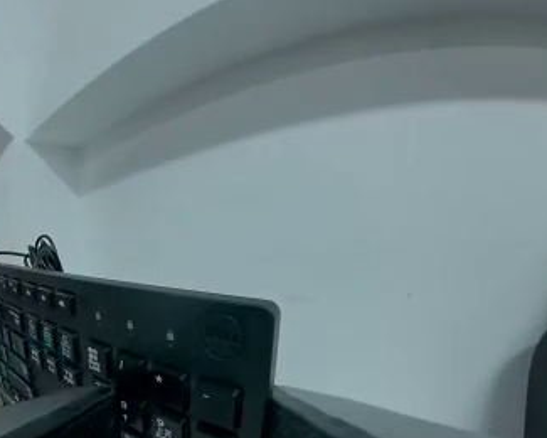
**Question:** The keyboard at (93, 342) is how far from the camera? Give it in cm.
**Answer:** 8.6 cm

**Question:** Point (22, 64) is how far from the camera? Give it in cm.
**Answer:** 44.5 cm

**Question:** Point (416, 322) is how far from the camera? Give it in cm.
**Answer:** 36.8 cm

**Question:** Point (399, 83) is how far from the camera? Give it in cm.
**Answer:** 39.6 cm

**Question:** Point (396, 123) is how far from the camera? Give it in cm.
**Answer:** 39.6 cm

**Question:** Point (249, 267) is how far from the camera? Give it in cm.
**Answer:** 44.5 cm

